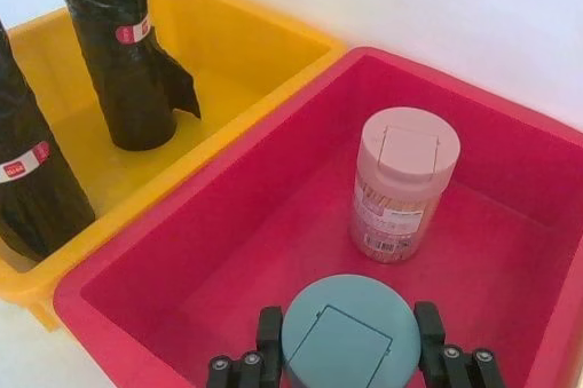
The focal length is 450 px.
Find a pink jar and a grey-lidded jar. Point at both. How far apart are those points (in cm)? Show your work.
Pink jar: at (403, 189), depth ≈ 21.8 cm
Grey-lidded jar: at (340, 343), depth ≈ 15.3 cm
Offset in the image plane ≈ 6.6 cm
Depth offset = 21.8 - 15.3 = 6.5 cm
Straight-line distance = sqrt(offset in the image plane^2 + depth offset^2) = sqrt(6.6^2 + 6.5^2) = 9.3 cm
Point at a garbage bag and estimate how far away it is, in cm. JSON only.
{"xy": [9, 167], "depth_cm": 20.3}
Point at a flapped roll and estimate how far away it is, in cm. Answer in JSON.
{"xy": [123, 63], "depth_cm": 26.5}
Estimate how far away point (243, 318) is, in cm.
24.8
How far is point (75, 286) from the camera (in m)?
0.175
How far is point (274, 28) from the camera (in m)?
0.326
